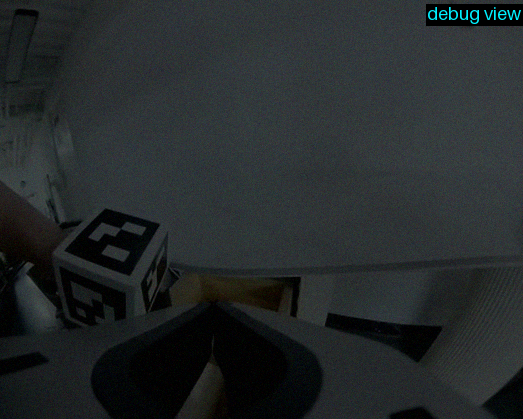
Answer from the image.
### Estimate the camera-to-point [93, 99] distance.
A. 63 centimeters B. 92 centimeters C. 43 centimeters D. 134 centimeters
B

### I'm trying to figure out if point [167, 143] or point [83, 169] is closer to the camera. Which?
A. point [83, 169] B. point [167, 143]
B

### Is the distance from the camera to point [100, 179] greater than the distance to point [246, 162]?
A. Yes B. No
A

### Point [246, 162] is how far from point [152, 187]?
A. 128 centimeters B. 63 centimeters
B

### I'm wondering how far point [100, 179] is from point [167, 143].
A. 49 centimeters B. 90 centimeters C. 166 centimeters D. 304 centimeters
B

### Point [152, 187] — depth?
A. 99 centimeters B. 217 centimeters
A

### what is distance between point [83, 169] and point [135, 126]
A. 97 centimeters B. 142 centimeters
A

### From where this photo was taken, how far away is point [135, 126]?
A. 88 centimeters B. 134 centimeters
A

